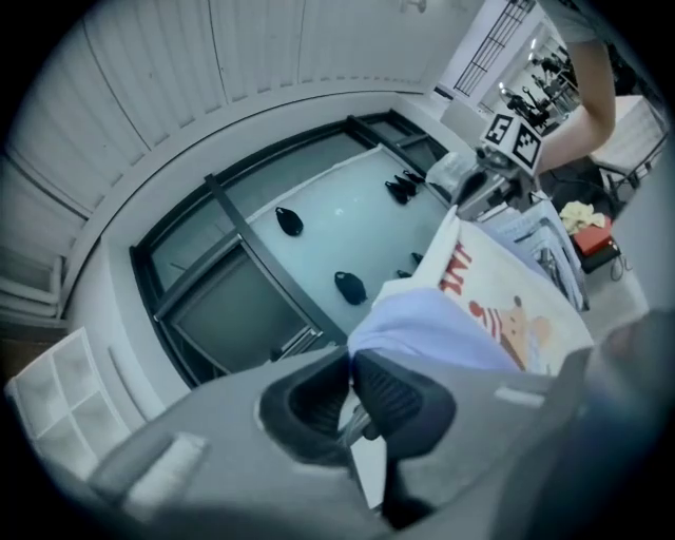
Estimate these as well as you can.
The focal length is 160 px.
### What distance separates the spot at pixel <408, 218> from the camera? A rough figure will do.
132 cm.

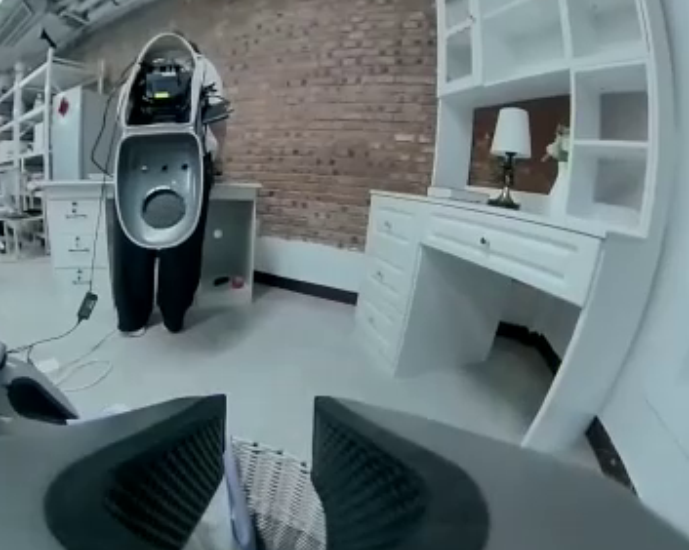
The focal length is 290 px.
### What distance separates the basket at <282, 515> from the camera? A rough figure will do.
38 cm.

